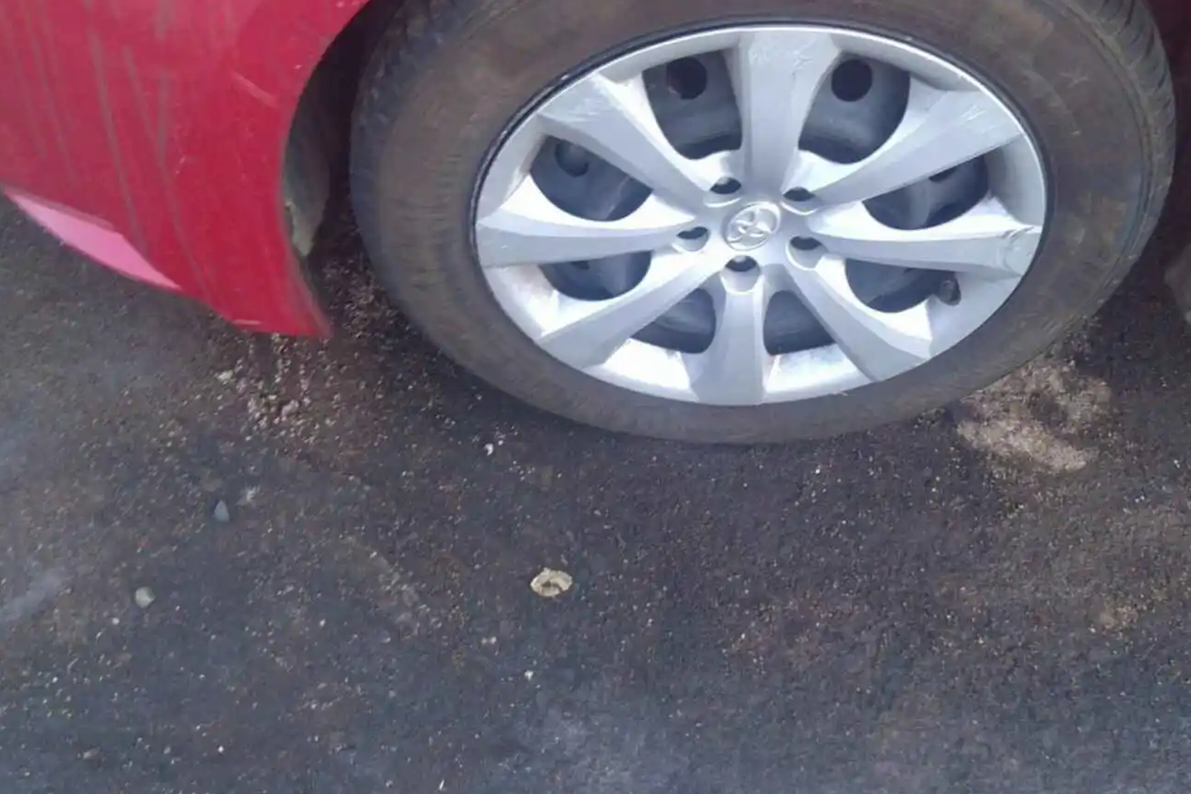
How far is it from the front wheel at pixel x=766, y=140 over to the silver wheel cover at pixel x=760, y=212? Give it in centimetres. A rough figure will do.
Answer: about 8 cm
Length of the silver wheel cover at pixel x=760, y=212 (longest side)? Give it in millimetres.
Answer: about 451 mm
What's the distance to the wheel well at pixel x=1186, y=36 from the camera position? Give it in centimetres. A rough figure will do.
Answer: about 145 cm
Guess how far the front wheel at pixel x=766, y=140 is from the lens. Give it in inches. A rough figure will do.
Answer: about 54 in
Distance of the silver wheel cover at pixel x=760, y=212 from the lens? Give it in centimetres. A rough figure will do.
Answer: about 144 cm
